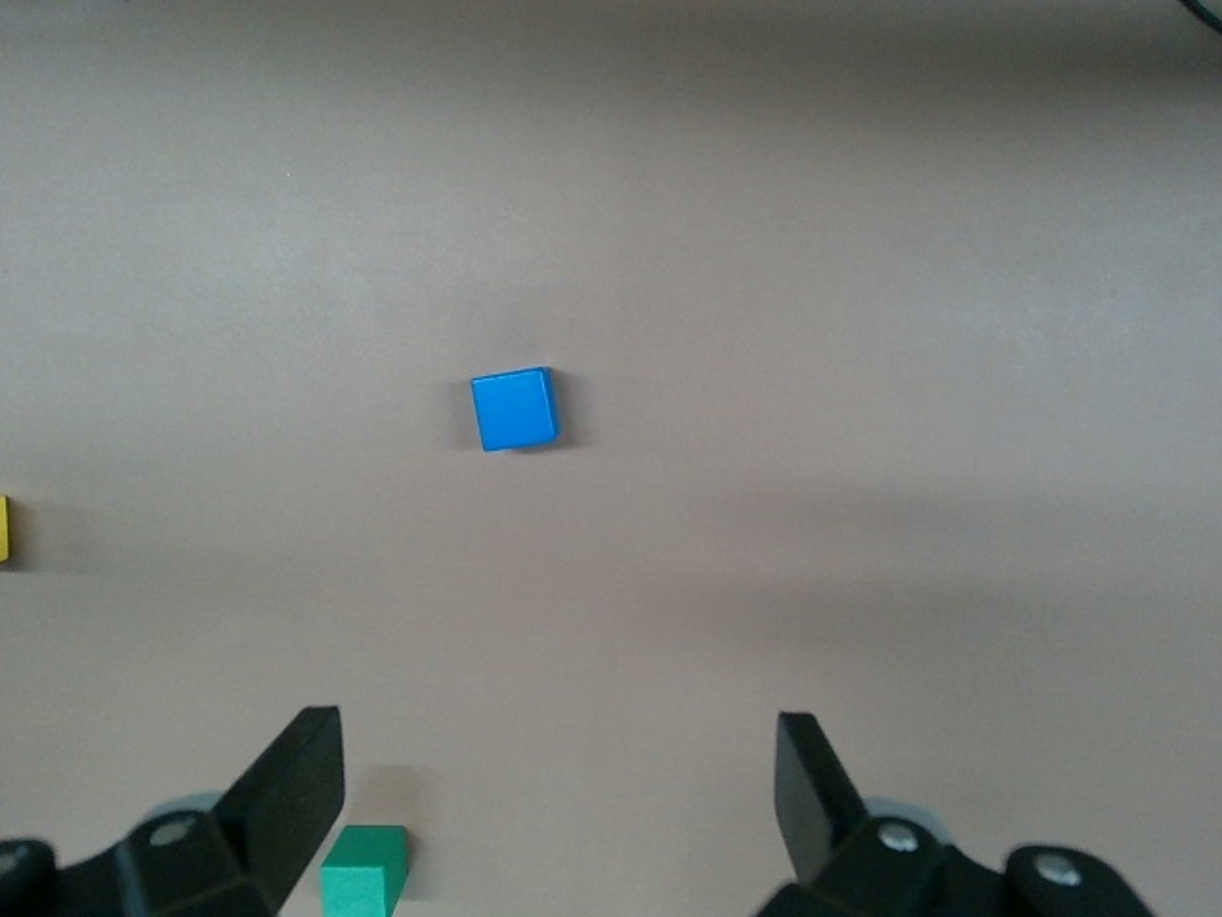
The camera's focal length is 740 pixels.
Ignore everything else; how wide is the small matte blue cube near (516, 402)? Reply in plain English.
That'd be about 5.2 cm.
